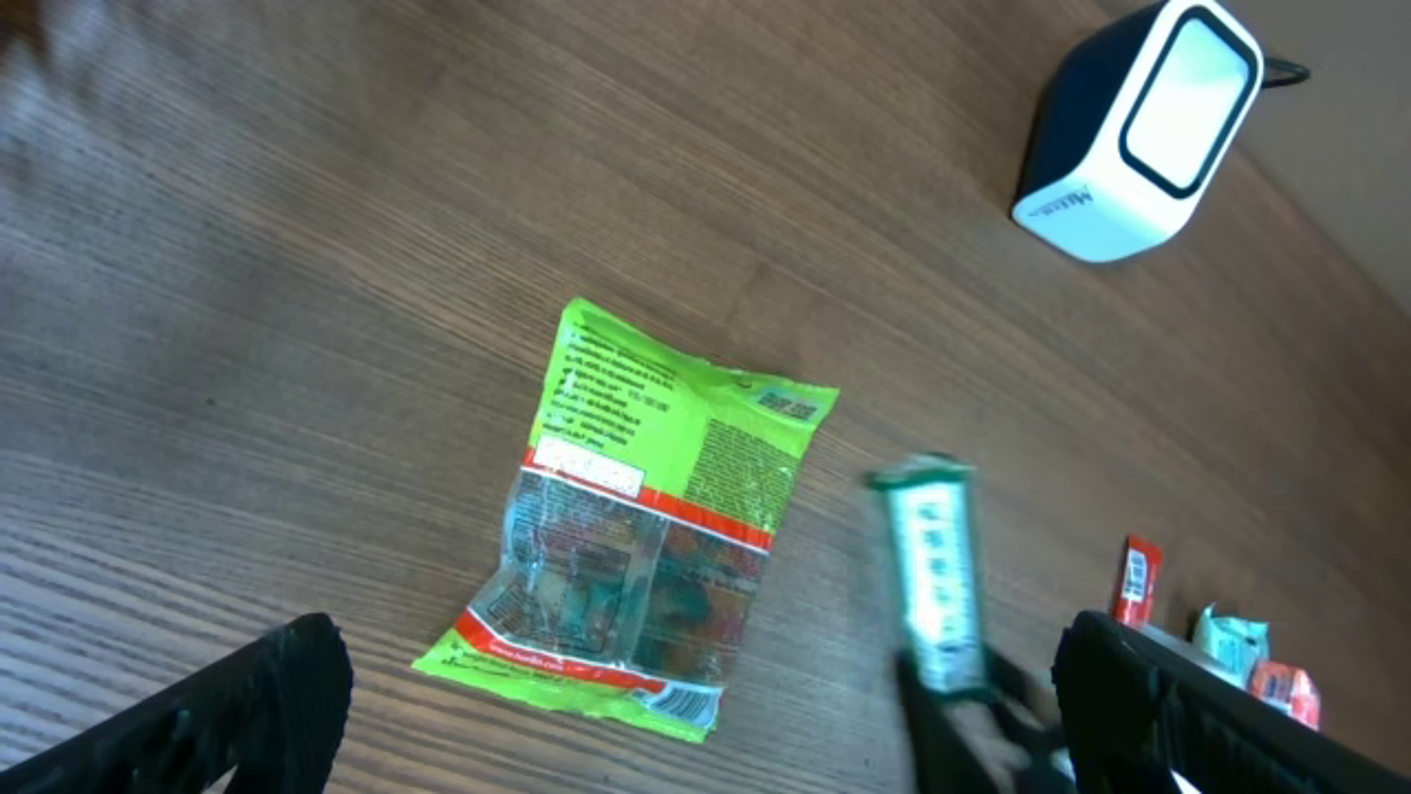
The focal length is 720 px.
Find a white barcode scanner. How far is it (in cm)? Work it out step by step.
Position in the image: (1149, 98)
Endpoints: (1051, 80), (1215, 167)
Size in pixels = sqrt((1215 - 1051)^2 + (167 - 80)^2) = 186 px
Actual size: about 10.3 cm
Distance from the camera = focal length * actual size / size in pixels = 720 * 10.3 / 186 = 39.9 cm
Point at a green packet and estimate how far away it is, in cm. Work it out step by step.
Position in the image: (596, 631)
Endpoints: (558, 709), (689, 356)
Size in pixels = sqrt((689 - 558)^2 + (709 - 356)^2) = 377 px
Actual size: about 16.0 cm
Distance from the camera = focal length * actual size / size in pixels = 720 * 16.0 / 377 = 30.6 cm
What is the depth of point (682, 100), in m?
0.34
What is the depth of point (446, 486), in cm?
29.5
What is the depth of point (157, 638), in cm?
25.3
